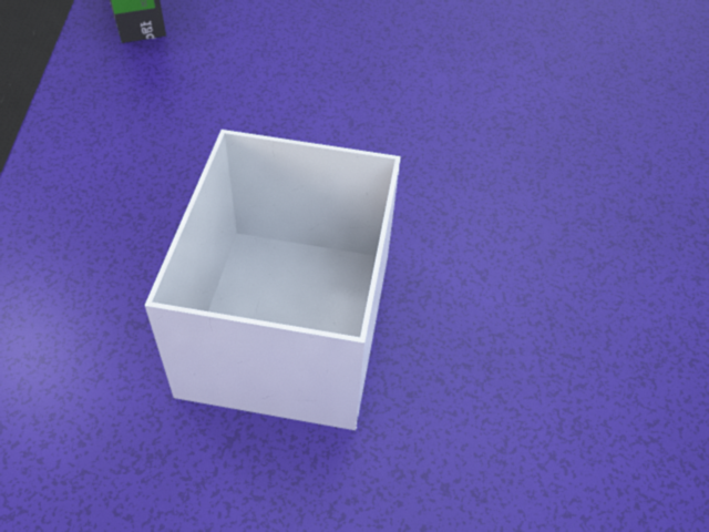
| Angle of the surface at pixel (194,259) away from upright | 0 degrees |
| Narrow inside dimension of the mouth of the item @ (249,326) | 76 millimetres |
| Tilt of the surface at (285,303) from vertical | 90 degrees |
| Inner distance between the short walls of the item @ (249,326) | 93 millimetres |
